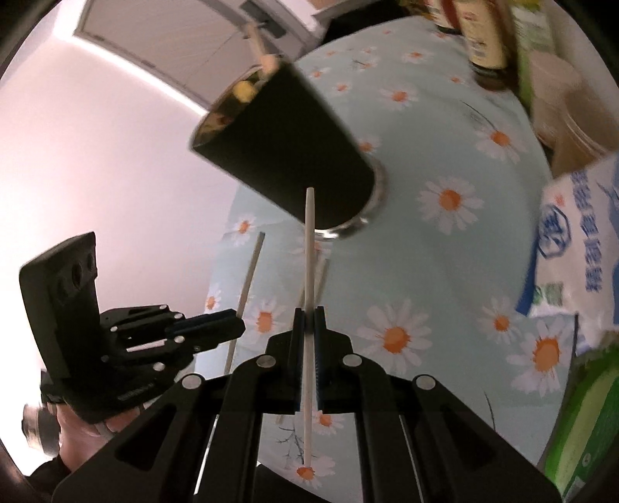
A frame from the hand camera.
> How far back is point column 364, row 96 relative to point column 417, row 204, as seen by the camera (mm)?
94
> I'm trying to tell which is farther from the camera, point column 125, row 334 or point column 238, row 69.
point column 238, row 69
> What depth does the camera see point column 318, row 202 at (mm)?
205
